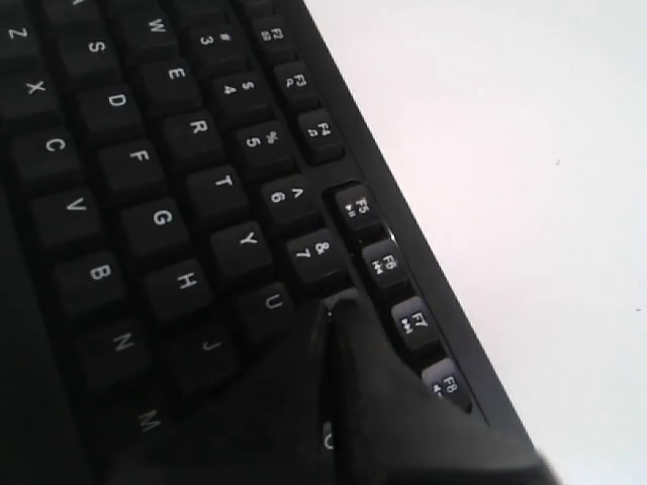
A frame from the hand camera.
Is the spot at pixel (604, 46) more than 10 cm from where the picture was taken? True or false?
True
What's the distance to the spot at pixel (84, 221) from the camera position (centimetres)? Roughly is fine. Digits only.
13
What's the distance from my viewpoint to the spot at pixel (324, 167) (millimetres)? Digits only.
160
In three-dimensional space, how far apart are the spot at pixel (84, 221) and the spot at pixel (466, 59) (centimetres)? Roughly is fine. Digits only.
18
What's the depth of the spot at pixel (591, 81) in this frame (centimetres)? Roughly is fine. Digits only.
25
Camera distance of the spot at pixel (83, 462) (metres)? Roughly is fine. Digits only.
0.11
